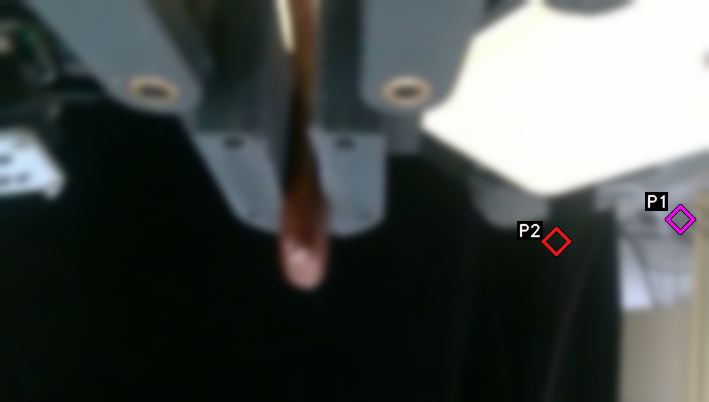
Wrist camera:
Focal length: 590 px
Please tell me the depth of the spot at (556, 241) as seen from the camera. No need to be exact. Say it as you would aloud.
One hundred forty-eight centimetres.
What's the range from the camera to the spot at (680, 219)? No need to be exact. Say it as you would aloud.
One hundred sixty-seven centimetres.
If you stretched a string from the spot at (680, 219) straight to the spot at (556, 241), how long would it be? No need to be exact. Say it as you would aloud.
Forty-seven centimetres.
